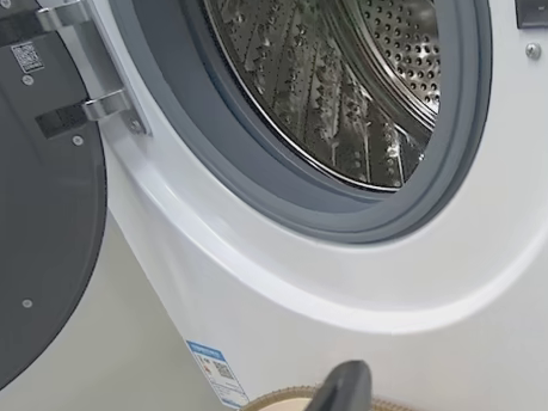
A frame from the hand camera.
Work out how far the spot at x=355, y=38 is from the camera's viewpoint.
[a] 253.0cm
[b] 36.3cm
[c] 132.4cm
[d] 69.3cm
=> [d]
Work out how far the spot at x=387, y=234 is from the camera's viewpoint.
[a] 15.7cm
[b] 45.0cm
[c] 22.3cm
[d] 31.7cm
=> [b]
Work out how far the spot at x=296, y=186 is from the camera's viewpoint.
[a] 103.7cm
[b] 27.5cm
[c] 53.4cm
[d] 201.1cm
=> [c]
